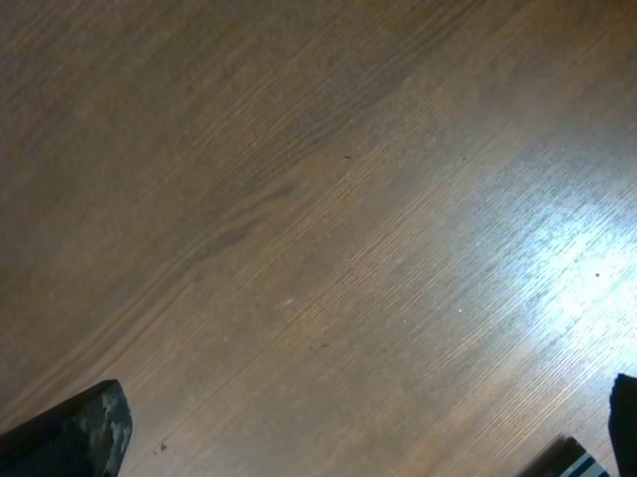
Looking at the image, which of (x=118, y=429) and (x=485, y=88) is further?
(x=485, y=88)

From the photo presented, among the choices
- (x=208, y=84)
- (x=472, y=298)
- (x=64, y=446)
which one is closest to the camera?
(x=64, y=446)

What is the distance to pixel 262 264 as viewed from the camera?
353mm

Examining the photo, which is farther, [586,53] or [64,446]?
[586,53]

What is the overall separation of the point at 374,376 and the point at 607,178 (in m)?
0.244

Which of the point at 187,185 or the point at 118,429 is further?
the point at 187,185

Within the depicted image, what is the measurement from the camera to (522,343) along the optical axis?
1.206 ft

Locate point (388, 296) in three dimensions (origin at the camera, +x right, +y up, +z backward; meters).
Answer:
(0.055, -0.046, -0.359)

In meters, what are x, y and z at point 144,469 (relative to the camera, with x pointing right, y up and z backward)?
(-0.137, -0.183, -0.375)

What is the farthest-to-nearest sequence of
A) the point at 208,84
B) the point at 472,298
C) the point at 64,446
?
the point at 472,298, the point at 208,84, the point at 64,446

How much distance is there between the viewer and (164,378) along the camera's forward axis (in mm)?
364

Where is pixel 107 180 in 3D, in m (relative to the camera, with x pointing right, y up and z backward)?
(-0.150, 0.042, -0.342)

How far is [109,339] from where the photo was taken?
359 mm

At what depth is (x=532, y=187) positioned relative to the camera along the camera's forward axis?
348 mm

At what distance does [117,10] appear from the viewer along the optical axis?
32.6 cm

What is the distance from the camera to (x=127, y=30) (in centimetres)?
32.8

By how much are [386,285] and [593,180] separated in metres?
0.184

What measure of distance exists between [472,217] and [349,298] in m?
0.114

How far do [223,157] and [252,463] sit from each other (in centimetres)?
24.4

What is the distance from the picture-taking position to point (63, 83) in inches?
13.06

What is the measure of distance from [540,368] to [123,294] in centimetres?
33.7

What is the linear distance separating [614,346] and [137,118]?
0.418 meters

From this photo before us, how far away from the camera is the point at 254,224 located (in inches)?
13.72
